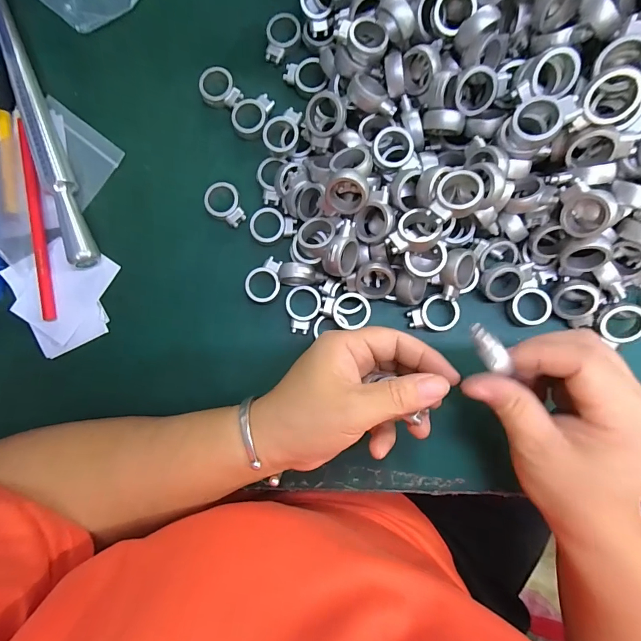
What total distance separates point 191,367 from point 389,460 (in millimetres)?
162

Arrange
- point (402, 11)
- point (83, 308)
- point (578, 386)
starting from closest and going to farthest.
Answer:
point (578, 386), point (402, 11), point (83, 308)

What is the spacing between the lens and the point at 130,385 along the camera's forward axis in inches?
10.85

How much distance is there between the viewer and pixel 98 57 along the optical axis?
0.935ft

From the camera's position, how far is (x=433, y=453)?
270mm

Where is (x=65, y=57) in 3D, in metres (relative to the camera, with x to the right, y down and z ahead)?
(-0.199, -0.203, 0.285)

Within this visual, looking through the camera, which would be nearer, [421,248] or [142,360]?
[421,248]

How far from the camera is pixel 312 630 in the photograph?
0.164 meters

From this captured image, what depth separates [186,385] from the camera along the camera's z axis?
27.7 centimetres

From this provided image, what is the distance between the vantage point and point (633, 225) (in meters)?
0.243

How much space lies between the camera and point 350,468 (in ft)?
0.878

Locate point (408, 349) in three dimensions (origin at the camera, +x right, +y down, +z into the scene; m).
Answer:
(0.050, 0.018, 0.223)

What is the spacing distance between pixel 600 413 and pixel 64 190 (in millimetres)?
365

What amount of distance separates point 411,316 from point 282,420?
0.122 meters

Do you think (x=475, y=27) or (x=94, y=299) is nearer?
(x=475, y=27)

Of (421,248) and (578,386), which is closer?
(578,386)

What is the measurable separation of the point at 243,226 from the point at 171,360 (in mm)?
116

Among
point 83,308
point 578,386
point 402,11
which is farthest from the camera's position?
point 83,308

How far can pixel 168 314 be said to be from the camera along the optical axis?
282mm

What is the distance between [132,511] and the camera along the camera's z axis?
20.6cm

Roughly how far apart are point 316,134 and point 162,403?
8.77 inches

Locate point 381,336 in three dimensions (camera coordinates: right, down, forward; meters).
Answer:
(0.035, 0.010, 0.222)

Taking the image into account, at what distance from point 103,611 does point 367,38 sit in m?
0.352
